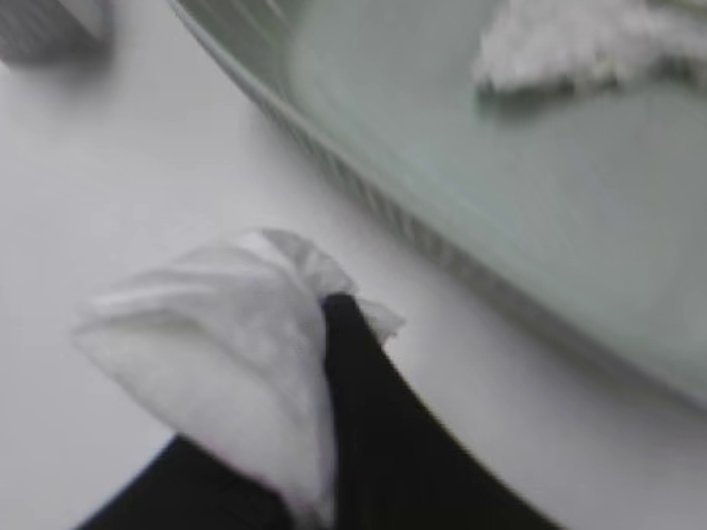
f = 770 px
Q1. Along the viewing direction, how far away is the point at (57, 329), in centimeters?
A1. About 29.1 centimeters.

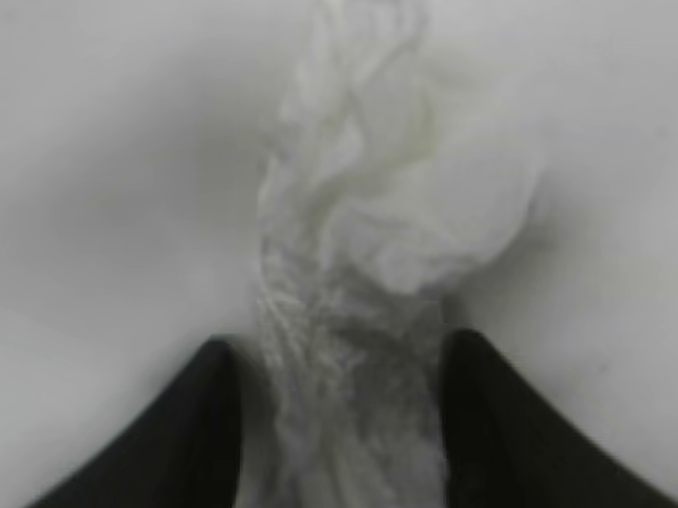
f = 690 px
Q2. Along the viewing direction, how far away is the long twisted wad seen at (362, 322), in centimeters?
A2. About 10.2 centimeters.

